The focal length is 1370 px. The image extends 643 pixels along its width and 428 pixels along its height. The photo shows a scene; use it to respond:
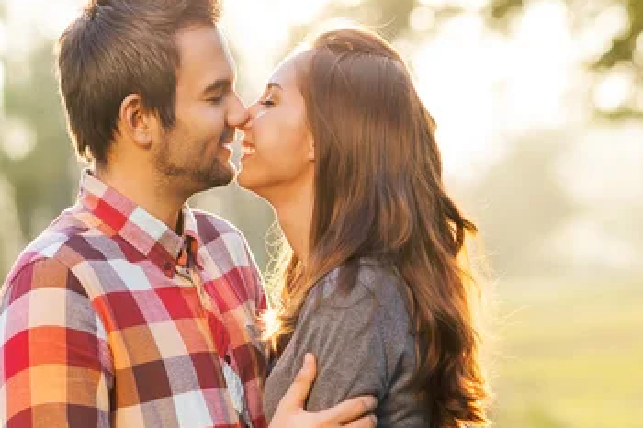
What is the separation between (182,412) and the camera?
2.65 m

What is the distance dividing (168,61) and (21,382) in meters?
0.76

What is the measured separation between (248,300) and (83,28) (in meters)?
0.72

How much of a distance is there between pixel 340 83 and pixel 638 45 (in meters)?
13.9

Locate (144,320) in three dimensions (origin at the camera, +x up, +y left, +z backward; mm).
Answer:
(-210, 350, -2678)

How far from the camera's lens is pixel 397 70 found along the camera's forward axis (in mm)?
2978

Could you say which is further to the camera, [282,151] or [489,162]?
[489,162]

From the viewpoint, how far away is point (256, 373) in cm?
294

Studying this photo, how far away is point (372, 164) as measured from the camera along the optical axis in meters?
2.88

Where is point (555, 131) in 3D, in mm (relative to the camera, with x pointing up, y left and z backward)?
(3478, -9850, -58271)

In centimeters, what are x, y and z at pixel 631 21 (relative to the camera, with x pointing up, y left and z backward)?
(224, -359, -1615)

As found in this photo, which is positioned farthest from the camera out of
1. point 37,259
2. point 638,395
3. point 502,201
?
point 502,201

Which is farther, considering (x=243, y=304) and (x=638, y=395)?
(x=638, y=395)

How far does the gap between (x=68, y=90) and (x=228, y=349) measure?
25.8 inches

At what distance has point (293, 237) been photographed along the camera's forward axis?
10.1ft

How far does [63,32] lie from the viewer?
2924 mm

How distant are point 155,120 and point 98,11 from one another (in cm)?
26

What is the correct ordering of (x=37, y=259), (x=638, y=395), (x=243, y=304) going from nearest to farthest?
(x=37, y=259) < (x=243, y=304) < (x=638, y=395)

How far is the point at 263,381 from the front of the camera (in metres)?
2.95

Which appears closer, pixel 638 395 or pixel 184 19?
pixel 184 19

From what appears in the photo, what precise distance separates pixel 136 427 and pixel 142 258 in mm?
374

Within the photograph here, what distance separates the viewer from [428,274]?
112 inches

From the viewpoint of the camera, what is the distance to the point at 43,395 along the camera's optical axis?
8.15 ft
